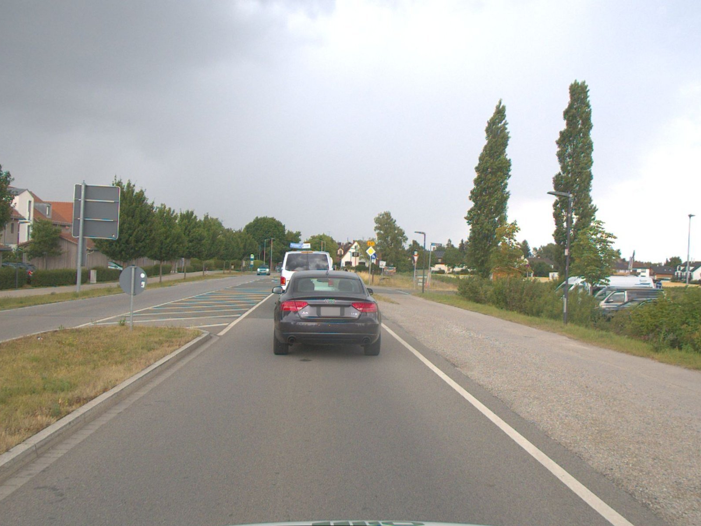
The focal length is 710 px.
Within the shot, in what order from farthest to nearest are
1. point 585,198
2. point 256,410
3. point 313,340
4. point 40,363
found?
point 585,198, point 313,340, point 40,363, point 256,410

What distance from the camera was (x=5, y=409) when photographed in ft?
22.1

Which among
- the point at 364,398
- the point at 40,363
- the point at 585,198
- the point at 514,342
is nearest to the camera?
the point at 364,398

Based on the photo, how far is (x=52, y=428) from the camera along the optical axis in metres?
6.10

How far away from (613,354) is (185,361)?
29.9ft

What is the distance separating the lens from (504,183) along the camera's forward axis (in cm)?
5998

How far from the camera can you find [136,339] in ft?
43.5

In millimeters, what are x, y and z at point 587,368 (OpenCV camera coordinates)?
(4120, 1740, 12416)

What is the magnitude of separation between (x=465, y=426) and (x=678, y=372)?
286 inches

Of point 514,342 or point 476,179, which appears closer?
point 514,342

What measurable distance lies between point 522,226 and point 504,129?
17.4 m

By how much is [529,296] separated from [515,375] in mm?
27903

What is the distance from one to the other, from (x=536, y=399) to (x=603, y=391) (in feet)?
5.12

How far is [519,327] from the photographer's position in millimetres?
21348

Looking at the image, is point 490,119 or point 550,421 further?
point 490,119

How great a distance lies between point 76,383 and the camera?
8171 mm

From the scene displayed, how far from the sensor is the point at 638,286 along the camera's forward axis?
1540 inches

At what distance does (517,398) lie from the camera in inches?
346

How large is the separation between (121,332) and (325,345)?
5.28 metres

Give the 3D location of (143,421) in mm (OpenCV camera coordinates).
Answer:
(-2016, 1462, 6827)

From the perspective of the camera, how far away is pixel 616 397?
31.2 ft

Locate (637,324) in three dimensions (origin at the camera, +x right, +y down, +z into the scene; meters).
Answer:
(9.13, 1.85, 22.77)

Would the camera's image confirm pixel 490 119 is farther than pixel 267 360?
Yes
